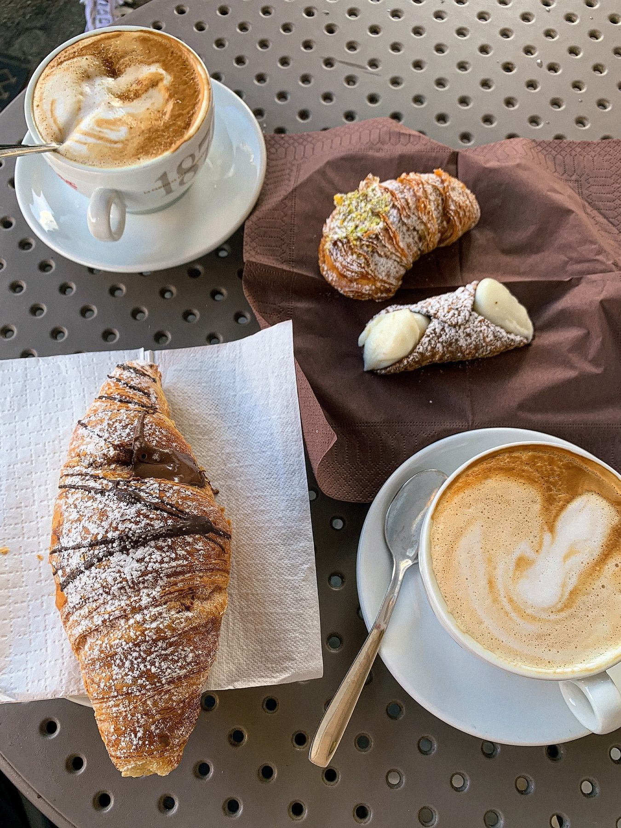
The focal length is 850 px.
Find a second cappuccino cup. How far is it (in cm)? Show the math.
Location: (140, 171)
Opposite edges: (122, 25), (122, 234)
Size in pixels = 234 − 25 = 209 px
Real size ≈ 10.7 cm
Distance from the camera = focal length × real size ÷ size in pixels = 850 × 10.7 ÷ 209 = 43.5 cm
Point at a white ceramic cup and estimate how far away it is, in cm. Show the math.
Location: (135, 176)
Opposite edges: (32, 140), (198, 169)
Size in pixels = √((198 − 32)² + (169 − 140)²) = 169 px
Real size ≈ 8.6 cm
Distance from the camera = focal length × real size ÷ size in pixels = 850 × 8.6 ÷ 169 = 43.3 cm
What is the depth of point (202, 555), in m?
0.398
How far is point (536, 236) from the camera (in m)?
0.499
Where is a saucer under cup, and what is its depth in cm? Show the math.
Location: (169, 223)
Opposite edges: (35, 233), (263, 169)
Size in pixels = √((263 − 35)² + (233 − 169)²) = 237 px
Real size ≈ 13.4 cm
Distance from the camera = focal length × real size ÷ size in pixels = 850 × 13.4 ÷ 237 = 48.1 cm
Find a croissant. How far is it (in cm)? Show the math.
Location: (139, 571)
Opposite edges: (129, 362), (152, 773)
Size in pixels = √((152 − 129)² + (773 − 362)²) = 412 px
Real size ≈ 19.0 cm
Distance from the camera = focal length × real size ÷ size in pixels = 850 × 19.0 ÷ 412 = 39.2 cm
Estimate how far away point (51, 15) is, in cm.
63.1
